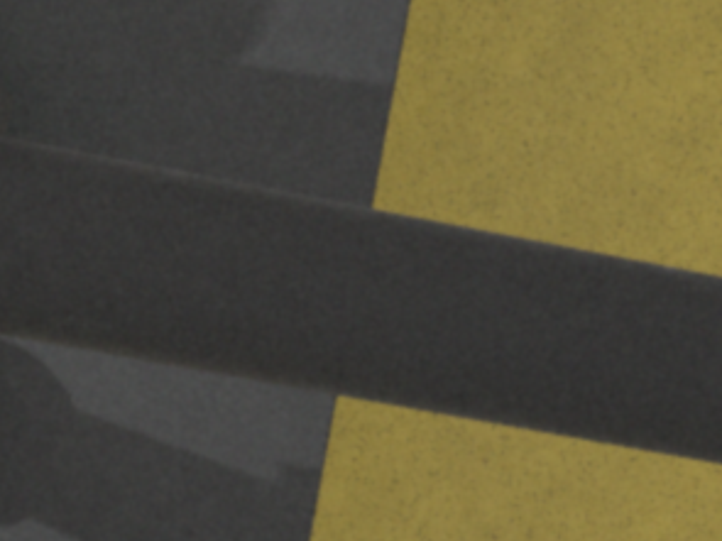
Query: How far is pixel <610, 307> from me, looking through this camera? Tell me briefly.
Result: Pixel <610, 307> lies at roughly 48.6 centimetres from the camera.
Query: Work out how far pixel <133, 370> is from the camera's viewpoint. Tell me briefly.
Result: The camera sees pixel <133, 370> at a depth of 89.2 centimetres.
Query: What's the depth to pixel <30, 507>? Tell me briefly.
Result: The depth at pixel <30, 507> is 87.3 centimetres.
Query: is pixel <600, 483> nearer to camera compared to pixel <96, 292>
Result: No
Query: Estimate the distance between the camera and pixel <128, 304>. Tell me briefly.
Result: The depth at pixel <128, 304> is 45.0 centimetres.
